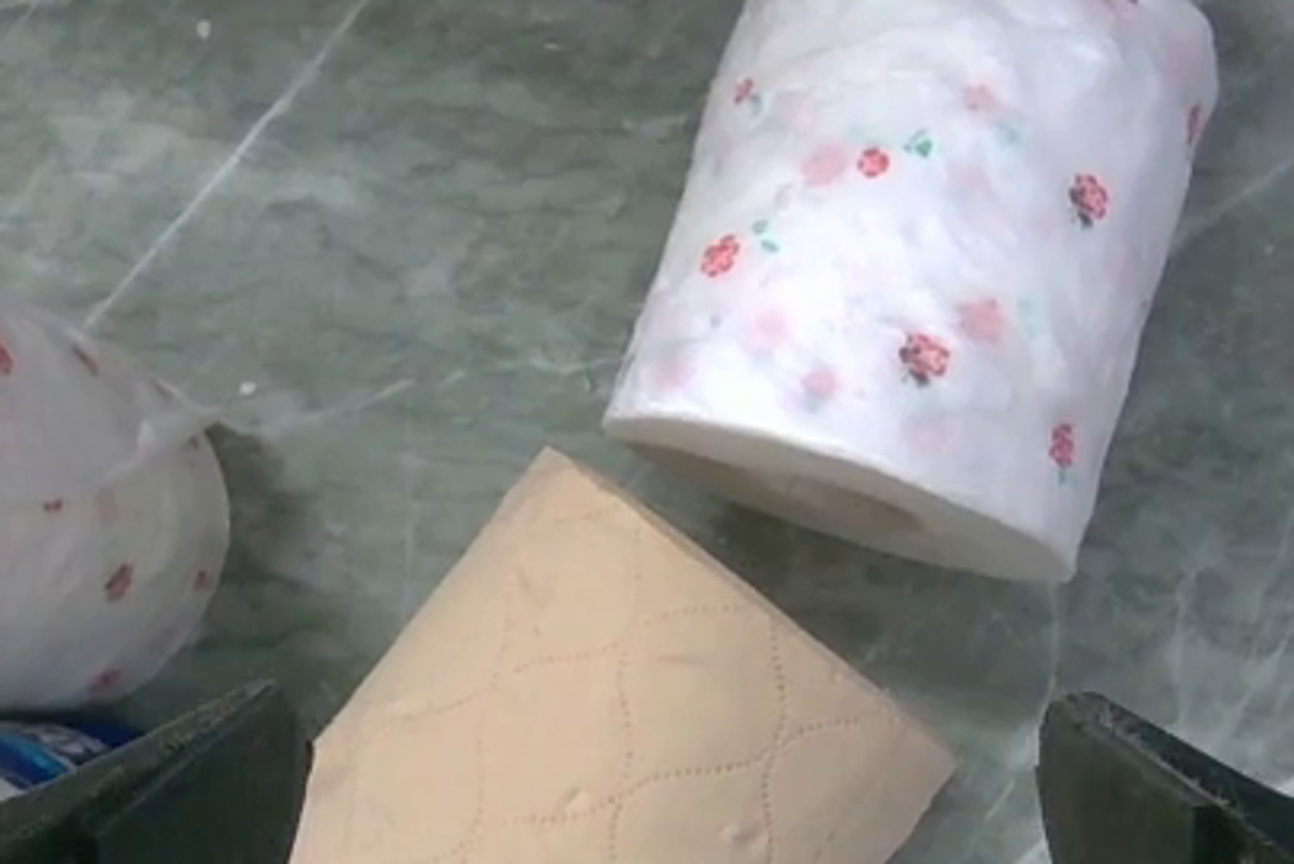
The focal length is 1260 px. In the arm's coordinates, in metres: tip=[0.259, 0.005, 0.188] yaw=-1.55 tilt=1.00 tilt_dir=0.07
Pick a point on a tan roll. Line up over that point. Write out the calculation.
Tan roll: at (607, 795)
Where the gripper would land: (733, 703)
Gap right in the image ~ -0.022 m
Gap up in the image ~ -0.017 m
Image right, in the arm's axes = (cos(yaw), sin(yaw)) = (cos(-1.55), sin(-1.55)) = (0.021, -1.000)
Image up, in the arm's axes = (-sin(yaw), cos(yaw)) = (1.000, 0.021)
Move = gap right * image right + gap up * image up = -0.022 * (0.021, -1.000) + (-0.017) * (1.000, 0.021) = (-0.017, 0.022) m
Goal = tip + move = (0.259, 0.005) + (-0.017, 0.022) = (0.242, 0.027) m
Length of the move = sqrt((-0.017)**2 + 0.022**2) = 0.028 m
Lined up already (within 0.02 m)? 0.028 >= 0.02, so no
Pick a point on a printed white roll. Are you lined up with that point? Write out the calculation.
Printed white roll: at (890, 333)
Where the gripper would land: (733, 703)
Gap right in the image ~ 0.029 m
Gap up in the image ~ 0.068 m
Image right, in the arm's axes = (cos(yaw), sin(yaw)) = (cos(-1.55), sin(-1.55)) = (0.021, -1.000)
Image up, in the arm's axes = (-sin(yaw), cos(yaw)) = (1.000, 0.021)
Move = gap right * image right + gap up * image up = 0.029 * (0.021, -1.000) + 0.068 * (1.000, 0.021) = (0.069, -0.028) m
Goal = tip + move = (0.259, 0.005) + (0.069, -0.028) = (0.328, -0.023) m
Length of the move = sqrt(0.069**2 + (-0.028)**2) = 0.074 m
Lined up (within 0.02 m)? 0.074 >= 0.02, so no
